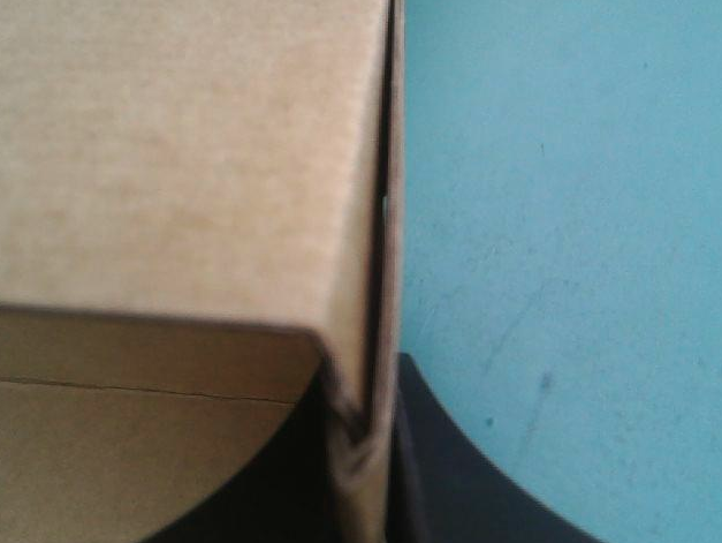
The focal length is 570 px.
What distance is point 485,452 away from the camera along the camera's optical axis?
30.9 centimetres

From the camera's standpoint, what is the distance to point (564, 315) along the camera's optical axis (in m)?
0.323

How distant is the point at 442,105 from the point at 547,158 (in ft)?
0.245

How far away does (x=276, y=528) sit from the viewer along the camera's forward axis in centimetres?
6.4

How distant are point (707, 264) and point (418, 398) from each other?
291mm

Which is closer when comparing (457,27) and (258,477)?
(258,477)

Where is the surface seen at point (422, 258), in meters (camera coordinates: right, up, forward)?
(0.037, 0.008, 0.340)

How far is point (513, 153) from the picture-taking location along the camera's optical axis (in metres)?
0.352

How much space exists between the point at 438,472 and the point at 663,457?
10.82 inches

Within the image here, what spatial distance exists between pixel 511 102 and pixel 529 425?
198 mm

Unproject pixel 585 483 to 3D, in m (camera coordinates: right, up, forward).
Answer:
(0.115, -0.109, 0.301)

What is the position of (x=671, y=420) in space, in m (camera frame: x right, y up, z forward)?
(0.162, -0.077, 0.304)

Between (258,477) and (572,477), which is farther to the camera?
(572,477)

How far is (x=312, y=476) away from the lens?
0.076 metres

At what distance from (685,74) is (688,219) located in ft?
0.321

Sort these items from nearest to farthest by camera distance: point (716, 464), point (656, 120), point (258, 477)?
point (258, 477)
point (716, 464)
point (656, 120)

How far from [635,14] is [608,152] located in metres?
0.104

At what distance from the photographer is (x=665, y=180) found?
33.8 cm

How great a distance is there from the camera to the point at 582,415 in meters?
0.309

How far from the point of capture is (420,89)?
1.217 feet

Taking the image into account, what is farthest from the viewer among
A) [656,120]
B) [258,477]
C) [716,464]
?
[656,120]

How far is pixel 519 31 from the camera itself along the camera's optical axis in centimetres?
37.5

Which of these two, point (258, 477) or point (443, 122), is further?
point (443, 122)
